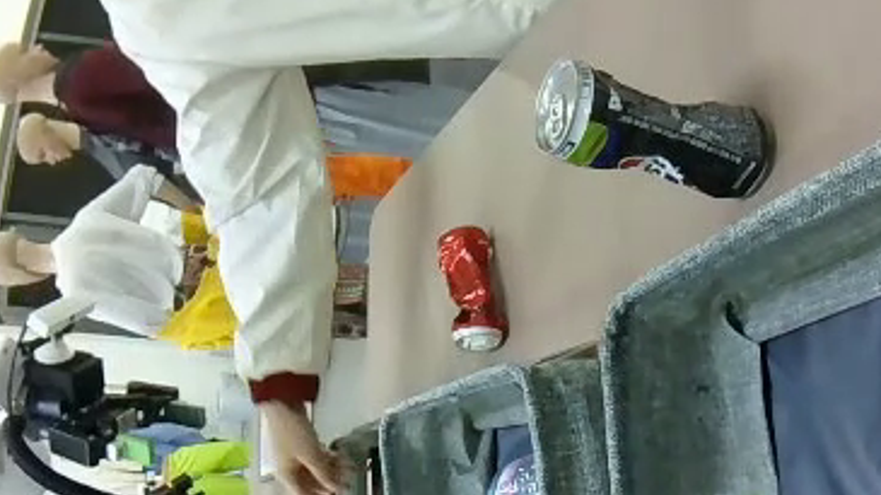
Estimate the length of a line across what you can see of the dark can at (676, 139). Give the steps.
Real span ≈ 14.1 cm
Edges: (536, 101), (771, 166)
Span in the image = √((771 − 536)² + (166 − 101)²) = 244 px
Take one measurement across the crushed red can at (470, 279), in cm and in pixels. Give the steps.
Real span ≈ 12.5 cm
Edges: (461, 227), (483, 350)
Span in the image = √((483 − 461)² + (350 − 227)²) = 125 px
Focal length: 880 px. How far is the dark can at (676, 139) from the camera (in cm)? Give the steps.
Depth = focal length × real span ÷ span in the image = 880 × 14.1 ÷ 244 = 50.9 cm
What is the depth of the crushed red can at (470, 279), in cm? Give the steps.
Depth = focal length × real span ÷ span in the image = 880 × 12.5 ÷ 125 = 88.0 cm
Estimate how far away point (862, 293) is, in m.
0.40
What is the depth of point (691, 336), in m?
0.49
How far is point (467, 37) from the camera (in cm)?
84.2
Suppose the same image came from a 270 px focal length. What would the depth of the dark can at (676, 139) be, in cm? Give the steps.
Depth = focal length × real span ÷ span in the image = 270 × 14.1 ÷ 244 = 15.6 cm
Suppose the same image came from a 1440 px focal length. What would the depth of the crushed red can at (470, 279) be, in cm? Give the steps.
Depth = focal length × real span ÷ span in the image = 1440 × 12.5 ÷ 125 = 144.0 cm
